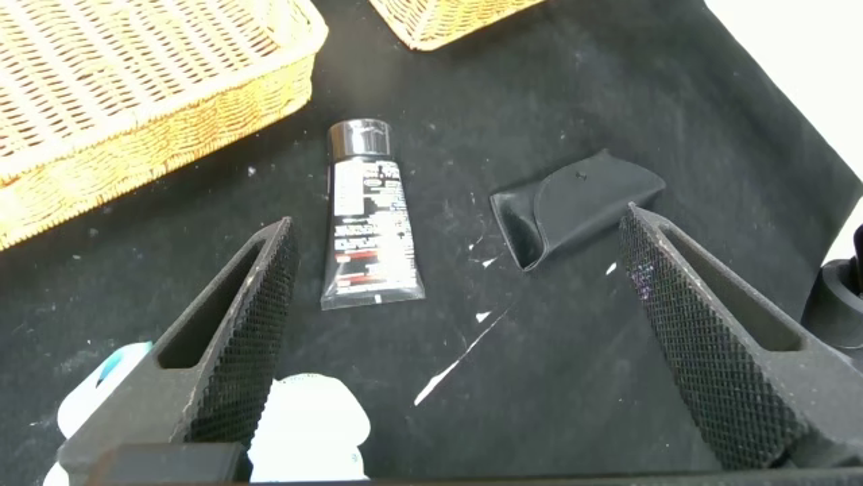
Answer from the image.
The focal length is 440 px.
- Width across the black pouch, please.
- Approximately 6.5 cm.
